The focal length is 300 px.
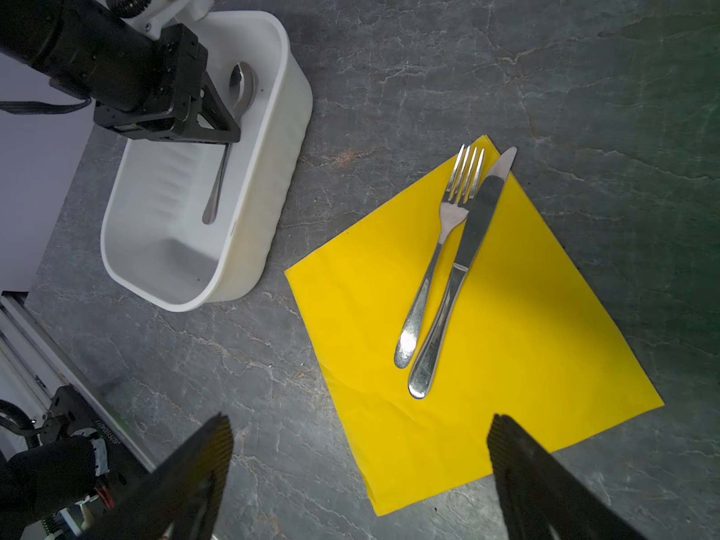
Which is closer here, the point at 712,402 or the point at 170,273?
the point at 712,402

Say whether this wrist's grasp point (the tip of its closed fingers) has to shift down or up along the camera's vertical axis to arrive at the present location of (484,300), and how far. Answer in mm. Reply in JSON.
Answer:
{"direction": "up", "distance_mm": 27}

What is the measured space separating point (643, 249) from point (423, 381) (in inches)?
6.48

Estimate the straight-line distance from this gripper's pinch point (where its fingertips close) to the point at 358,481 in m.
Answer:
0.182

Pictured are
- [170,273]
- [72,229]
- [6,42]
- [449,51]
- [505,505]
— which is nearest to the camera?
[505,505]

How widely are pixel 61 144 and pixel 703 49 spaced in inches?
27.34

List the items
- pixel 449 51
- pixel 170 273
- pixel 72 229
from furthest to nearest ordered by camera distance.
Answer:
pixel 72 229 → pixel 170 273 → pixel 449 51

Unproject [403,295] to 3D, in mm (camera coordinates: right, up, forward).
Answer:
(35, -19, 243)

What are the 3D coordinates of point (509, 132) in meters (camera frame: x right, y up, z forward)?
(0.114, 0.098, 0.229)

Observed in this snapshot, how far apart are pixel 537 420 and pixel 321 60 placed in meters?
0.342

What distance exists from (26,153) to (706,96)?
0.718 m

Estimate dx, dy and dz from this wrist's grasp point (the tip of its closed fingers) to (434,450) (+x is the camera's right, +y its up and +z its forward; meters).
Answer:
(0.055, -0.074, 0.128)

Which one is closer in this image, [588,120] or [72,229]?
[588,120]

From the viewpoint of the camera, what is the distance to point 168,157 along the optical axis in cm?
32.4

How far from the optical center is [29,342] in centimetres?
43.3

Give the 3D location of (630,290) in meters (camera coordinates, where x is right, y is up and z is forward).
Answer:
(0.171, -0.012, 0.194)

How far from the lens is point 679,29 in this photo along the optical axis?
19.7cm

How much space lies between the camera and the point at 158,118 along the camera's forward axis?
226 mm

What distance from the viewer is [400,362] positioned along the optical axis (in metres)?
0.238

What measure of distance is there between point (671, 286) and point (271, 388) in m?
0.301

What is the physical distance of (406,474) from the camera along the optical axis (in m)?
0.228

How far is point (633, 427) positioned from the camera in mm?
187

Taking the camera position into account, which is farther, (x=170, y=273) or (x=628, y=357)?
(x=170, y=273)

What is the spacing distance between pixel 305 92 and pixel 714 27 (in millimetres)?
290

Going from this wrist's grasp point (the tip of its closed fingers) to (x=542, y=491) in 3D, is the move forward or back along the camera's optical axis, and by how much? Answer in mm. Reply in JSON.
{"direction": "back", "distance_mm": 29}

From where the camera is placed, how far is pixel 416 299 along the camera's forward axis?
0.782 feet

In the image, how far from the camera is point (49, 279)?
17.02 inches
